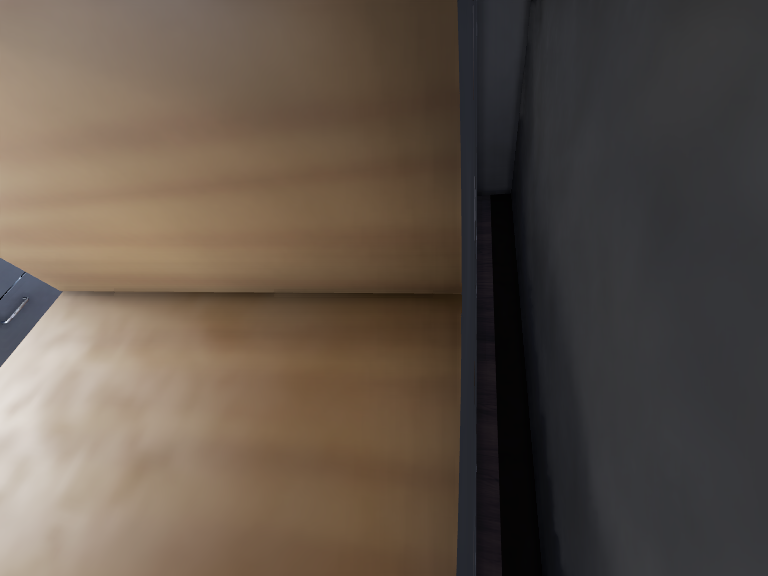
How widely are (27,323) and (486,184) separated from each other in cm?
237.8

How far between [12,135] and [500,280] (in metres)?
1.72

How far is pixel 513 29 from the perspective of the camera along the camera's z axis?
1348 millimetres

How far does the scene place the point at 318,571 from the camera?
10.1 centimetres

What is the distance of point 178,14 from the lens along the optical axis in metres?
0.07

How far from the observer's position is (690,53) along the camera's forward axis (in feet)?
1.05

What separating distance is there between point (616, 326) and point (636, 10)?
1.387 ft

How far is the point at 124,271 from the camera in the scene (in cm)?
17.6

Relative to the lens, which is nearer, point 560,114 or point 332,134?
point 332,134

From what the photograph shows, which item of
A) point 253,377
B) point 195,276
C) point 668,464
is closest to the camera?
point 253,377

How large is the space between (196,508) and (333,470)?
5.3cm

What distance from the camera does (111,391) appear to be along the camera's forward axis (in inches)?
6.24

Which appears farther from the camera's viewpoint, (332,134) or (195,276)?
(195,276)

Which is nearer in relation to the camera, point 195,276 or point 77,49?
point 77,49

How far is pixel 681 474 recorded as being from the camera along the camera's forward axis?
1.090 feet

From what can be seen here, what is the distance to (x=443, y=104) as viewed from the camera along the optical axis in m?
0.08

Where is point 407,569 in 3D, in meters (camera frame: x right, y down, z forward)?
(0.007, 0.082, 0.096)

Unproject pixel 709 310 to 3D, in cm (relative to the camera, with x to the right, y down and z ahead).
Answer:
(29.0, 2.0, 29.3)

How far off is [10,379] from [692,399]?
0.52m

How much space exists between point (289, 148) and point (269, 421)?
102 mm

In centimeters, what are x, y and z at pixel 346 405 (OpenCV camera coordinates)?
(-1.5, 4.6, 12.8)

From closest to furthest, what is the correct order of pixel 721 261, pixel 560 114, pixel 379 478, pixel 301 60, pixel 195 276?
1. pixel 301 60
2. pixel 379 478
3. pixel 195 276
4. pixel 721 261
5. pixel 560 114

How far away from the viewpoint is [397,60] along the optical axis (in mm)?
73
